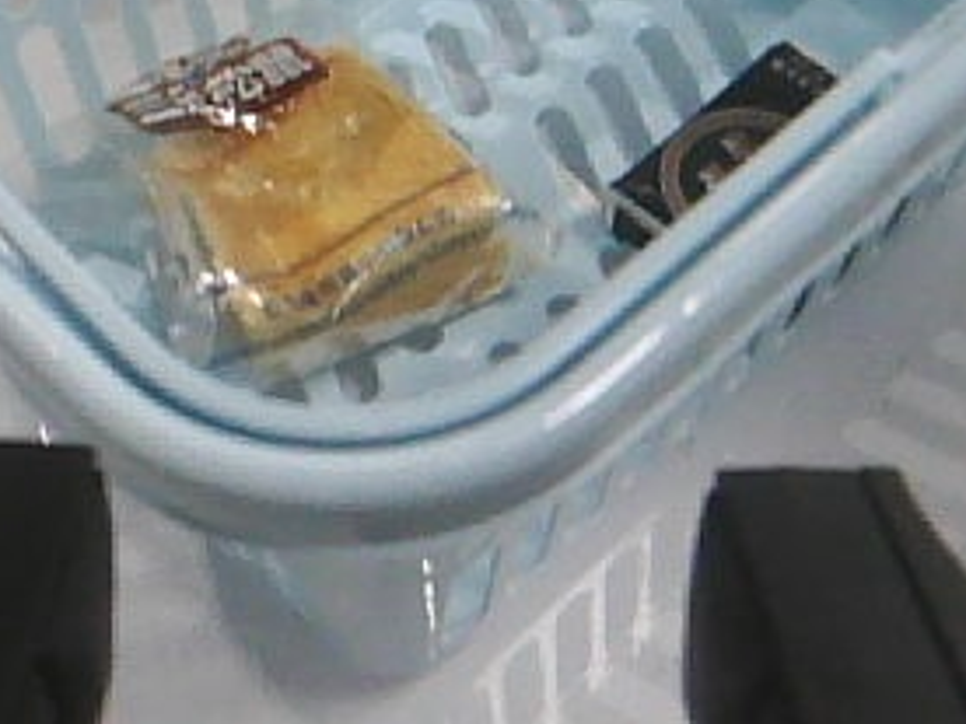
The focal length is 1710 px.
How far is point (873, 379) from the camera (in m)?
0.453
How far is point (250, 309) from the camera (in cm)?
41.3
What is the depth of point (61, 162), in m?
0.480
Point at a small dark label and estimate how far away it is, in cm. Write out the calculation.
Pixel: (785, 78)
Opposite edges: (614, 227), (811, 59)
Size in the image = √((811 - 614)² + (227 - 59)²) = 259 px
True size ≈ 7.4 cm
Distance from the camera = focal length × true size / size in the image = 1710 × 7.4 / 259 = 48.9 cm
